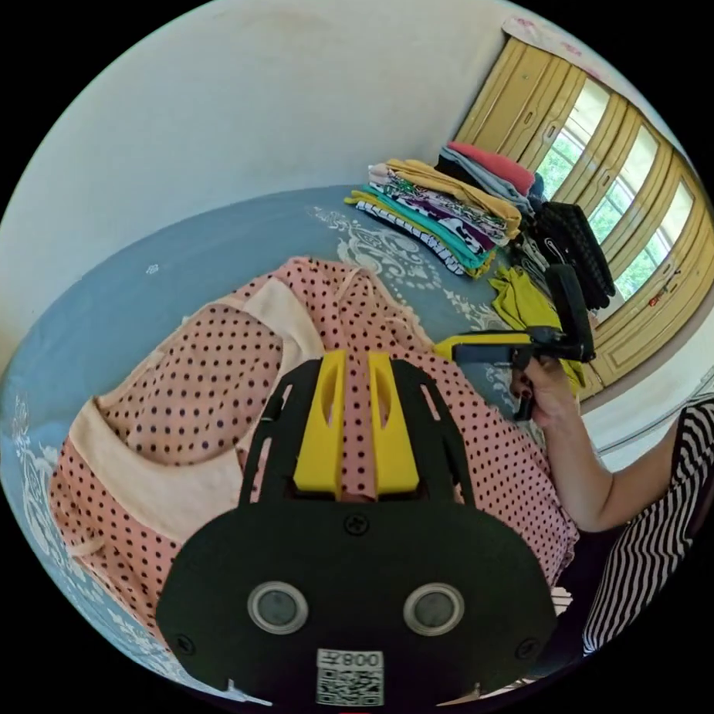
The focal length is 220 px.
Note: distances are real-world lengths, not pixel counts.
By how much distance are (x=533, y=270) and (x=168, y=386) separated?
3.195ft

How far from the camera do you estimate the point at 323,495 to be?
61mm

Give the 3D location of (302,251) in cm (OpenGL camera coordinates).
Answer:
(-9.0, 17.5, -32.9)

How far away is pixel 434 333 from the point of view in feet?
1.051

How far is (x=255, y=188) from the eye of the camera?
38.6 centimetres

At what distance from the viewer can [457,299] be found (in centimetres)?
39.1

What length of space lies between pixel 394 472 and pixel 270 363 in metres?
0.179

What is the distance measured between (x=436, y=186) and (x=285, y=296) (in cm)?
38.4

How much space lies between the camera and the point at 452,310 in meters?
0.367

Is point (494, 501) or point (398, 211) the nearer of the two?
point (494, 501)

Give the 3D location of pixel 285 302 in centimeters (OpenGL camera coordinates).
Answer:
(-8.1, 6.3, -23.5)

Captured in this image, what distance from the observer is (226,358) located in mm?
206

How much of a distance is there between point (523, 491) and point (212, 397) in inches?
15.56

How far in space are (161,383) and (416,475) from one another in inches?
9.17

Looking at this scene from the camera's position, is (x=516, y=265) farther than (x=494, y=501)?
Yes

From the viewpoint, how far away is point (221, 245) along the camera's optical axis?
11.10 inches

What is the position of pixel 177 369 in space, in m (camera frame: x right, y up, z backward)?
(-0.181, -0.012, -0.175)

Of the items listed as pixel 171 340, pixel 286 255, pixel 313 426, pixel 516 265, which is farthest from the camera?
pixel 516 265

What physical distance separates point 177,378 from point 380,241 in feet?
1.409

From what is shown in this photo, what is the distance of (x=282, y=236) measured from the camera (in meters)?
0.336

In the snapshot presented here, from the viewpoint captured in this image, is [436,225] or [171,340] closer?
[171,340]

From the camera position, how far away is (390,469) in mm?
65

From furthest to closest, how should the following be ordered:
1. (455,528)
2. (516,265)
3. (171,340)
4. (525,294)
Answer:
(516,265), (525,294), (171,340), (455,528)
